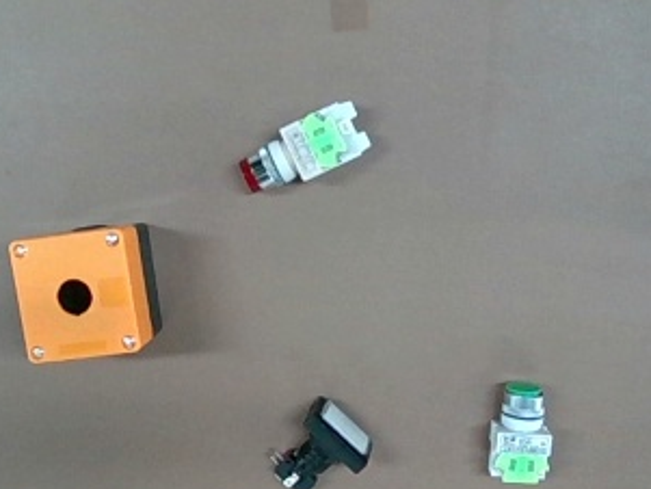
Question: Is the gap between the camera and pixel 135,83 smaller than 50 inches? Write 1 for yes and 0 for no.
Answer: 1

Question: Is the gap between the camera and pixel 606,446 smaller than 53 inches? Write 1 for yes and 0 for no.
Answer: 1

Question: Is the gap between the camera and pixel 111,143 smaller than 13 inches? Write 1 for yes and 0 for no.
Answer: 0

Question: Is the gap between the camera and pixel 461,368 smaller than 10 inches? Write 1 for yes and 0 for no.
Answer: 0

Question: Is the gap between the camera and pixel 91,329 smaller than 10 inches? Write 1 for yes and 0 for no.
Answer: 0

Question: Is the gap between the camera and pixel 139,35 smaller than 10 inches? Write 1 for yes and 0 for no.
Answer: 0

